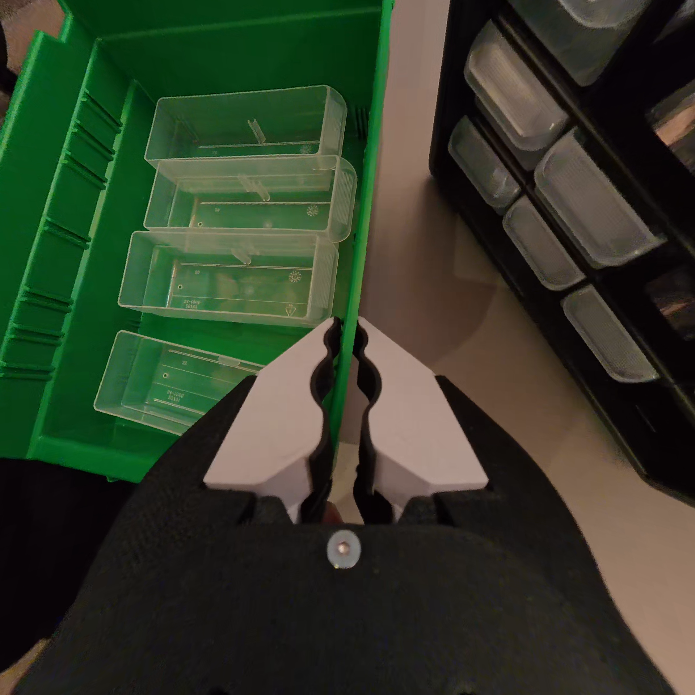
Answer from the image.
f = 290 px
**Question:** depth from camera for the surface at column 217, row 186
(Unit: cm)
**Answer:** 22.0 centimeters.

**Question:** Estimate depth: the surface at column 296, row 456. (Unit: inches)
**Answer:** 2.7 inches.

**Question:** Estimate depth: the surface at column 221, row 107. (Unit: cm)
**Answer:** 20.9 centimeters.

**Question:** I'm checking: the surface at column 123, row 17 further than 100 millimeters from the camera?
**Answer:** Yes.

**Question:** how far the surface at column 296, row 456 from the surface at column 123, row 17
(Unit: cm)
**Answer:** 28.1 centimeters.

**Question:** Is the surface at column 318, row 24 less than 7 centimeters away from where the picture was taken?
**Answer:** No.

